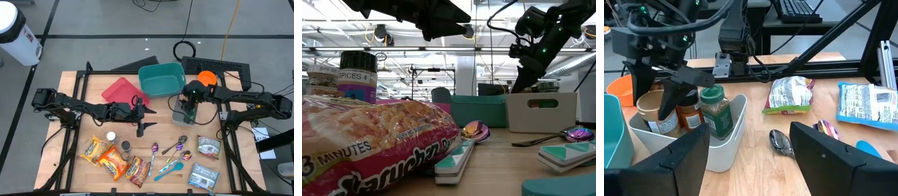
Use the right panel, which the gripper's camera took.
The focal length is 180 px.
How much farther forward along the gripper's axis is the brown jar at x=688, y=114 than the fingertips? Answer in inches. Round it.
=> 9 inches
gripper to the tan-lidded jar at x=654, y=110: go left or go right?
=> left
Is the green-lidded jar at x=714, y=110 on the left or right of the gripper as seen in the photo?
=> left
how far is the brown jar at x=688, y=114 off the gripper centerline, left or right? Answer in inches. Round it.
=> left by 4 inches
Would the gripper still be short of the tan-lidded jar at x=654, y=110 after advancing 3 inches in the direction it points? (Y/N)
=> Y
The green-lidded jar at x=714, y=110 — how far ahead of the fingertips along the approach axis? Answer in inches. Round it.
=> 8 inches
